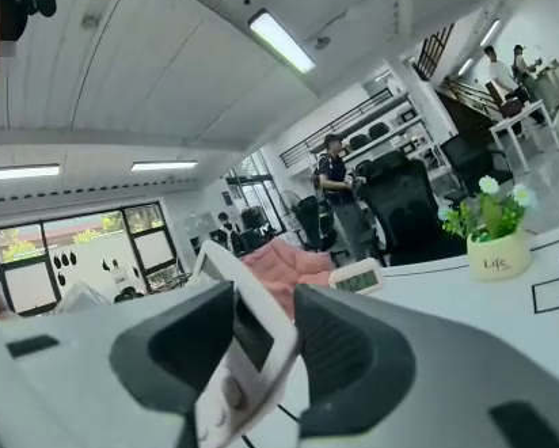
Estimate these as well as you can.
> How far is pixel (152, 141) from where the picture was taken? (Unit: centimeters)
248.8 centimeters
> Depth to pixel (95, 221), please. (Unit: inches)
125.2 inches
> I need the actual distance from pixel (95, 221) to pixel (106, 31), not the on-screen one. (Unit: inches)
141.2 inches
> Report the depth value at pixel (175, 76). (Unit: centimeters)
168.2 centimeters
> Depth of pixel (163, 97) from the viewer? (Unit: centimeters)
188.4 centimeters
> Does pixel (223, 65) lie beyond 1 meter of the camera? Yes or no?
yes
